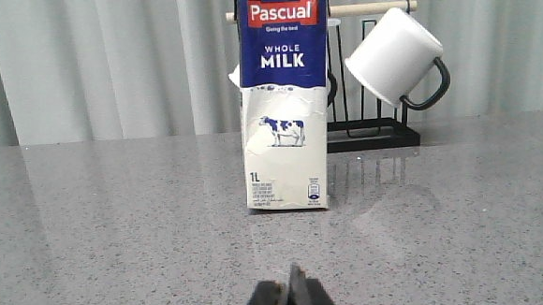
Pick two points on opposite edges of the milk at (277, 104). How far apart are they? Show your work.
Actual span ≈ 7.1 cm
Edges: (242, 104), (326, 104)
Span in the image = 326 - 242 = 84 px
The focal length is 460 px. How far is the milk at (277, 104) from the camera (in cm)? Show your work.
Depth = focal length × actual span / span in the image = 460 × 7.1 / 84 = 38.9 cm
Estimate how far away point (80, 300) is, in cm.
30.5
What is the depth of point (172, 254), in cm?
35.8
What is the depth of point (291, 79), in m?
0.378
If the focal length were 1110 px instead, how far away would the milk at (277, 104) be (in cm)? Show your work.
Depth = focal length × actual span / span in the image = 1110 × 7.1 / 84 = 93.8 cm
